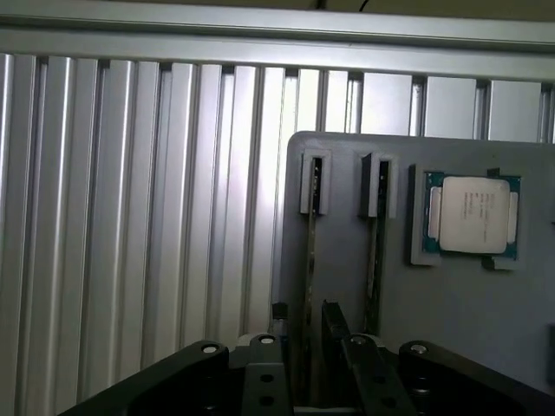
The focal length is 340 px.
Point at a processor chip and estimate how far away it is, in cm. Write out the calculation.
Location: (474, 221)
Edge pixels: (474, 252), (477, 177)
Size in the image = √((477 - 474)² + (252 - 177)²) = 75 px
Actual size ≈ 4.2 cm
Depth = focal length × actual size / size in the image = 340 × 4.2 / 75 = 19.0 cm
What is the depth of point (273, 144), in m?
0.213
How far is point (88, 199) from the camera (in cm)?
21.6
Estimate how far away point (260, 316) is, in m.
0.212
